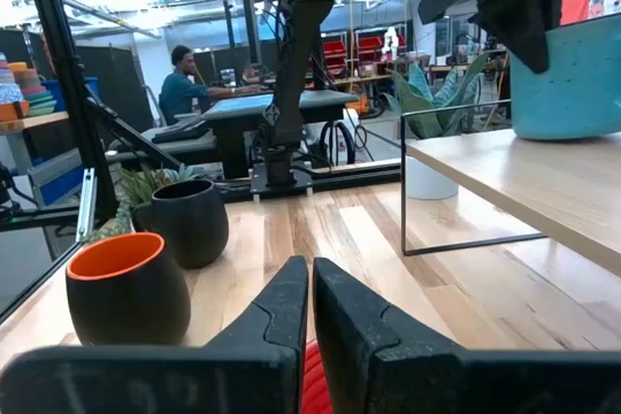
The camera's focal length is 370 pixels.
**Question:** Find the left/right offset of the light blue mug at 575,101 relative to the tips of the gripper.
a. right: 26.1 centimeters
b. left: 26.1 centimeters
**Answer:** a.

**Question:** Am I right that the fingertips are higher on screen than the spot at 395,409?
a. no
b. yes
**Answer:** b.

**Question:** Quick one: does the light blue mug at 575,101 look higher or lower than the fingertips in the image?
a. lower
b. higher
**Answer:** b.

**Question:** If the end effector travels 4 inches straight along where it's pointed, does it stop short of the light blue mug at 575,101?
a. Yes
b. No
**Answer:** a.

